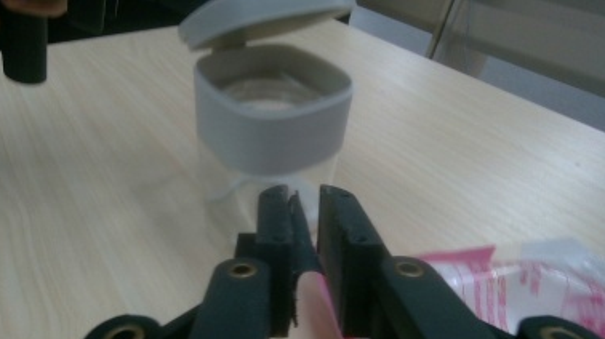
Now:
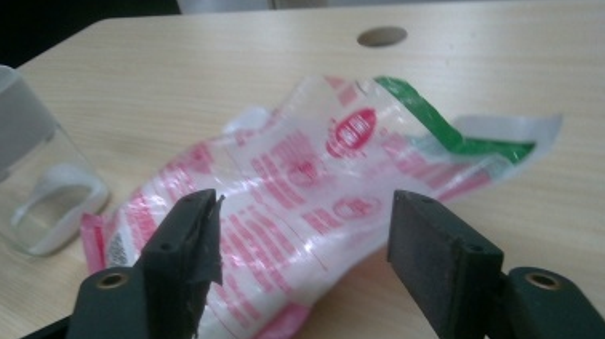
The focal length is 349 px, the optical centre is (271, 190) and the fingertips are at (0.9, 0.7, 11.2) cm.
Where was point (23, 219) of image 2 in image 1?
[230, 193]
